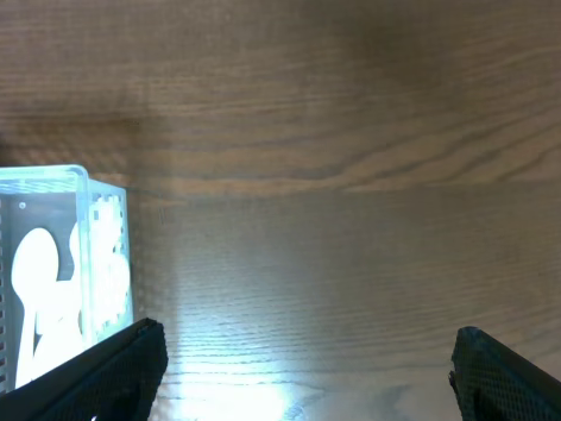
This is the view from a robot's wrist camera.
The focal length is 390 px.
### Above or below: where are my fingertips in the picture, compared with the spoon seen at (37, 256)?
Below

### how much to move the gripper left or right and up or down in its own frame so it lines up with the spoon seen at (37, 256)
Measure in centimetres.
Left: 23.6 centimetres and down: 10.2 centimetres

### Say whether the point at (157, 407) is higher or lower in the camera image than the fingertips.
Lower

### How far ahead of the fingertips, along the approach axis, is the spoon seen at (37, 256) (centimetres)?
About 21.3 centimetres

